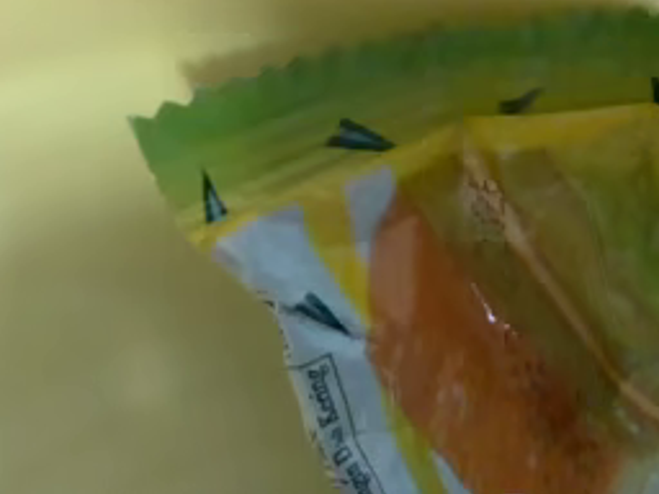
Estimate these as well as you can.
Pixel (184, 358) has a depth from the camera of 0.092 m.
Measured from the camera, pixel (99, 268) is 0.089 m away.
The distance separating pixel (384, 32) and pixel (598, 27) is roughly 0.023 m.
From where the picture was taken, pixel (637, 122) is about 0.088 m away.
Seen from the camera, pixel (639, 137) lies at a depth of 0.088 m.
